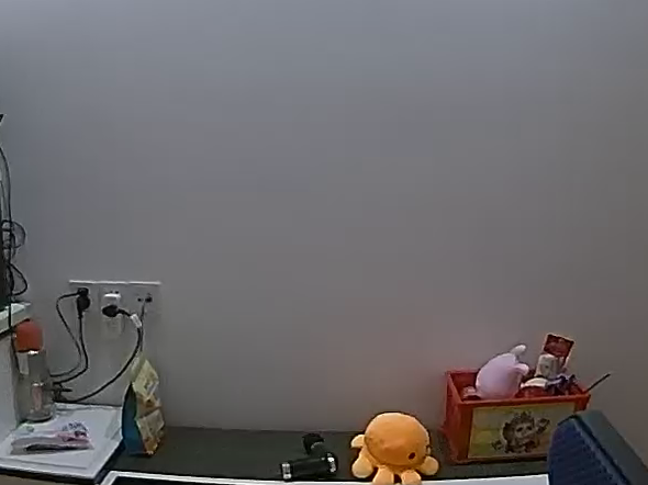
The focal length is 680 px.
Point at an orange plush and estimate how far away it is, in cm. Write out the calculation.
Location: (393, 444)
Edge pixels: (358, 452), (430, 449)
Size in the image = √((430 − 358)² + (452 − 449)²) = 72 px
Physical size ≈ 15.4 cm
Depth = focal length × physical size ÷ size in the image = 680 × 15.4 ÷ 72 = 145.4 cm
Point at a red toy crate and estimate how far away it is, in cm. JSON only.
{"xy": [484, 430], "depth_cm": 140.8}
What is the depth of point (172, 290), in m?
1.673
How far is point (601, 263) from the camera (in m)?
1.549
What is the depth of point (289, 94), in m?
1.597
